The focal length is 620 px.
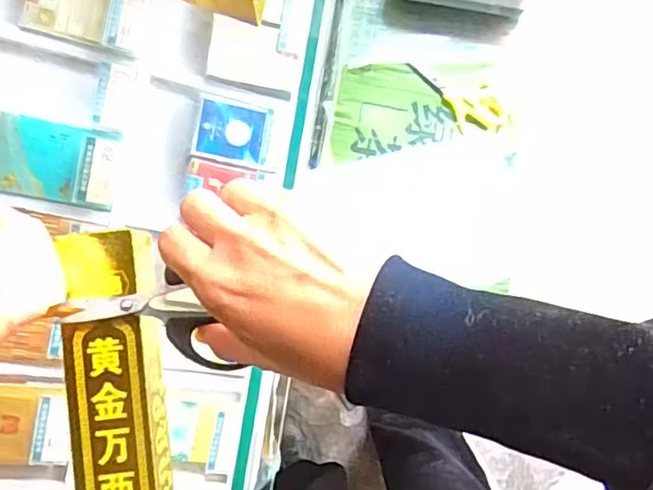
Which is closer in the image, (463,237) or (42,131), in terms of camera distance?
(42,131)

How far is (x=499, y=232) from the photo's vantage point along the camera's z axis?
2.065 feet

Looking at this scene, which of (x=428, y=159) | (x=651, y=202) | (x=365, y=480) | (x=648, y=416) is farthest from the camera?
(x=365, y=480)

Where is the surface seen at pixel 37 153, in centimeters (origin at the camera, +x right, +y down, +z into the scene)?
(-23.2, -7.3, 50.1)

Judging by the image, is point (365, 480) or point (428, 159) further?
point (365, 480)

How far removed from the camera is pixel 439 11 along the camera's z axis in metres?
0.60

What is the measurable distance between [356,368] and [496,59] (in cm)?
46.0

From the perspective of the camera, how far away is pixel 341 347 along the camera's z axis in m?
0.25

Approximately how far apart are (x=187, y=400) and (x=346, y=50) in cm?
36.5

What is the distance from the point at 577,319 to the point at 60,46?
445 millimetres

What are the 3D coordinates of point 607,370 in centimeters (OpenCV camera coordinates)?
(10.3, 4.6, 22.7)

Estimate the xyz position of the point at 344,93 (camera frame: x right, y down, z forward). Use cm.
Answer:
(1.7, -14.8, 60.6)

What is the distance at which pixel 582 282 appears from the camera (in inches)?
23.24

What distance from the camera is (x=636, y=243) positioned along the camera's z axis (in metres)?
0.56

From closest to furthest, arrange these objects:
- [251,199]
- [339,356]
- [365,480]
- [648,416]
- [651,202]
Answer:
[648,416] → [339,356] → [251,199] → [651,202] → [365,480]

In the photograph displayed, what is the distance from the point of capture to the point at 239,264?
0.27m

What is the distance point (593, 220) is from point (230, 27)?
1.289ft

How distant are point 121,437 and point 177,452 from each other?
24.0cm

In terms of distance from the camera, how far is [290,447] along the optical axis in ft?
3.76

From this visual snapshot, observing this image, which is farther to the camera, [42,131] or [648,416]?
[42,131]

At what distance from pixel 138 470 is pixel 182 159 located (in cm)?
29.6

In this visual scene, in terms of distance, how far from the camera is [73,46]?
1.652ft

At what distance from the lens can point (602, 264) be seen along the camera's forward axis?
0.58 meters
